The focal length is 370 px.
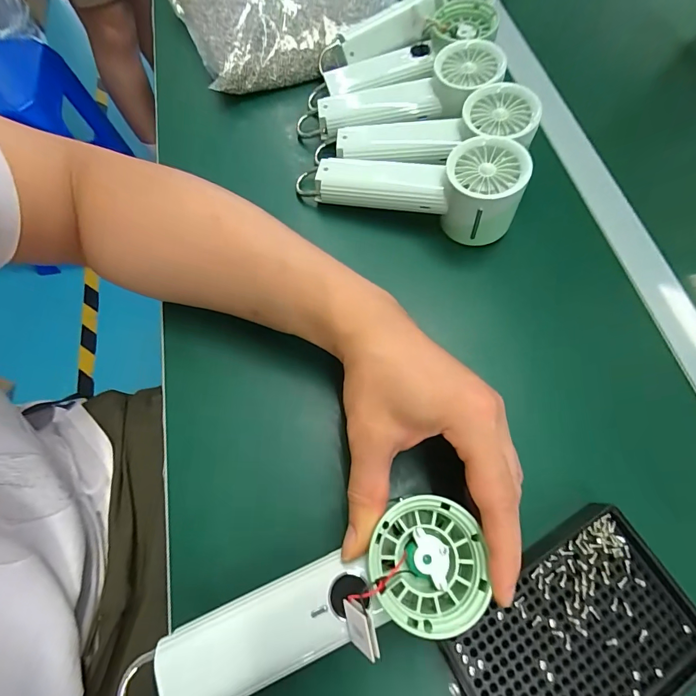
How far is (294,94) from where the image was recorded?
0.410m

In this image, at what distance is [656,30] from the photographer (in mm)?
942

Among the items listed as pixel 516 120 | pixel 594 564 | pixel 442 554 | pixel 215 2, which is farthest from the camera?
pixel 215 2

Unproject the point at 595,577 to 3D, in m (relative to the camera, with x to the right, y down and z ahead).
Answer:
(0.148, 0.137, 0.224)

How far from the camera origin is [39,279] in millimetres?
1167

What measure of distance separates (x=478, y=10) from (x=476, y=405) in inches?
16.12

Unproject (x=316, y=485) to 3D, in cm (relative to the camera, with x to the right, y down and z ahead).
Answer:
(-2.2, 9.6, 26.2)

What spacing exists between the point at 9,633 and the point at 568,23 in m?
1.430

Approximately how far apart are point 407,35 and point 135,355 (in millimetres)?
1374

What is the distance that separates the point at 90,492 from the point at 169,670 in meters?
0.250

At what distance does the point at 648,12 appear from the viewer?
902mm

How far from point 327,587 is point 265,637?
38 millimetres

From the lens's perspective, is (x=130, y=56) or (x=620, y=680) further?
(x=130, y=56)

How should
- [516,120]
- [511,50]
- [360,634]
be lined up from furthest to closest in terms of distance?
[511,50], [516,120], [360,634]

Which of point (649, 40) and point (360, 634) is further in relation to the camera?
point (649, 40)

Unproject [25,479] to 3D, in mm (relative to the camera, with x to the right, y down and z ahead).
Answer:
(-229, 93, 265)

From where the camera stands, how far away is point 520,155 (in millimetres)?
287

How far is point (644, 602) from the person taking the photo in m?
0.221

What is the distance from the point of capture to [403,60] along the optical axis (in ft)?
1.241

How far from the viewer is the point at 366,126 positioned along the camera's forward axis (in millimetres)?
354

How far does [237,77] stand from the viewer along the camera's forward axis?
1.250ft

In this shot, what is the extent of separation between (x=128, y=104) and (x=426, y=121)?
104.3cm

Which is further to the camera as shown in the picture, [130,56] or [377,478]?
[130,56]
